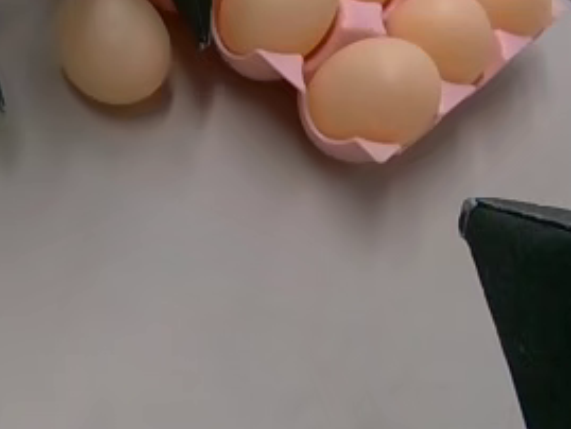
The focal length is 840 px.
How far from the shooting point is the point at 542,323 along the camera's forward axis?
92 millimetres

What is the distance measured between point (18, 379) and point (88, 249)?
0.047 m

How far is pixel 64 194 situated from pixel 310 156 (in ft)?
0.295

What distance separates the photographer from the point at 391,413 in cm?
24.7

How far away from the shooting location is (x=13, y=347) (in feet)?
0.735

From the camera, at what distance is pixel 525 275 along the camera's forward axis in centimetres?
9.6

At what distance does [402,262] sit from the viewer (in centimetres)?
28.3

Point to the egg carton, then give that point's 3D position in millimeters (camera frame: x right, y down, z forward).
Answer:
(355, 149), at (22, -22, 282)

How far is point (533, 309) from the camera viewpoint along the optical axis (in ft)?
0.310

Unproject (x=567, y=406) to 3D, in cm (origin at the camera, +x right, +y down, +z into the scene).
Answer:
(2.7, 1.9, 8.8)

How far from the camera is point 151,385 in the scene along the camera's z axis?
0.230 m

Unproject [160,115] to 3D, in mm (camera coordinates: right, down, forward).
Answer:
(-44, -35, 294)

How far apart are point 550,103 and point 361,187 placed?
10.4cm

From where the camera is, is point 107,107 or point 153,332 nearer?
point 153,332

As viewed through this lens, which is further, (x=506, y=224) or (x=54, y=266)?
(x=54, y=266)

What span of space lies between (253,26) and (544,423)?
0.691 feet

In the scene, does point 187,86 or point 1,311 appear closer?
point 1,311

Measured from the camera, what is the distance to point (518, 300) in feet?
0.320
